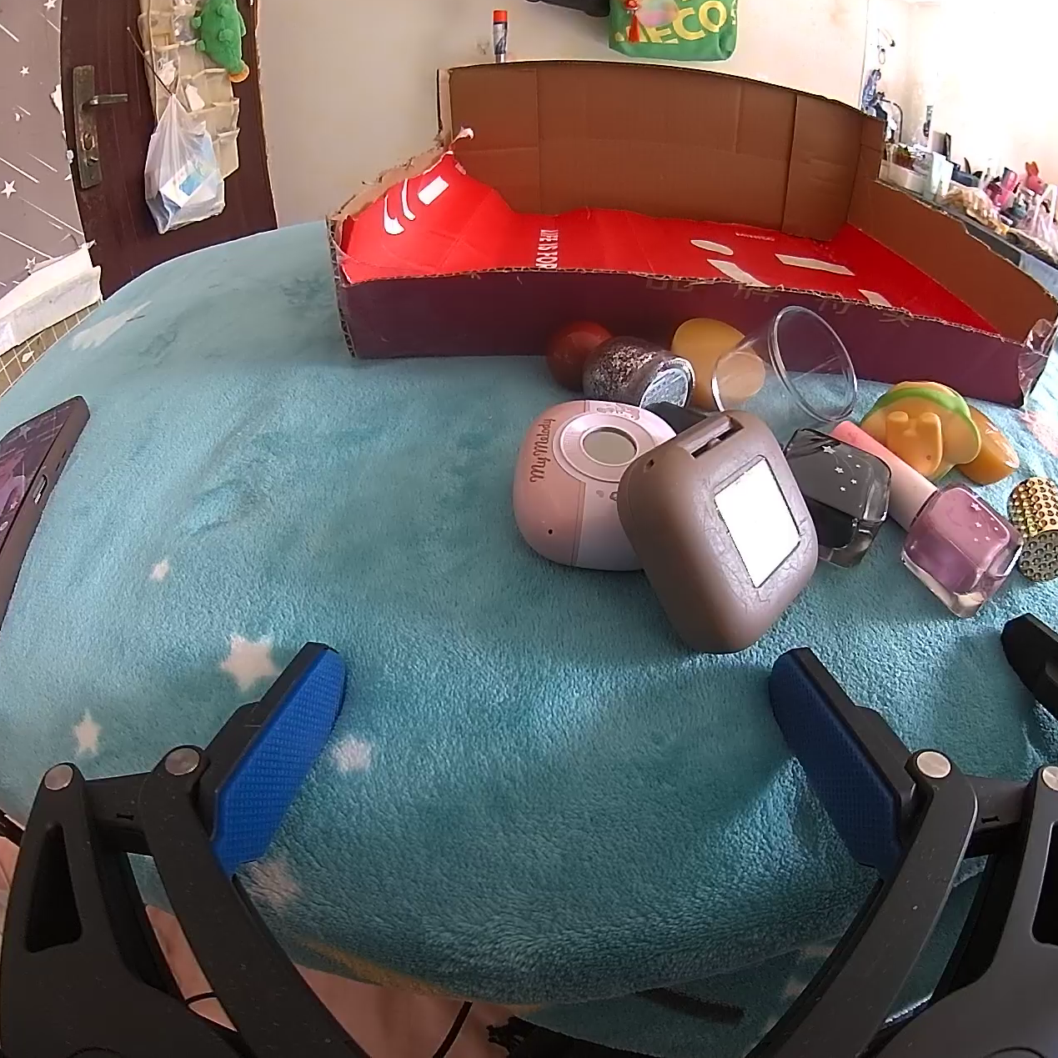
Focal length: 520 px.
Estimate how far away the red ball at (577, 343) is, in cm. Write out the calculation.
Physical size ≈ 2.5 cm
Edges: (555, 380), (591, 321)
Size in the image = √((591 − 555)² + (380 − 321)²) = 69 px
Depth = focal length × physical size ÷ size in the image = 520 × 2.5 ÷ 69 = 18.8 cm
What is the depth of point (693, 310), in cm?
17.6
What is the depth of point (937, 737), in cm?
8.9
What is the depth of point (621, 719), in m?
0.100
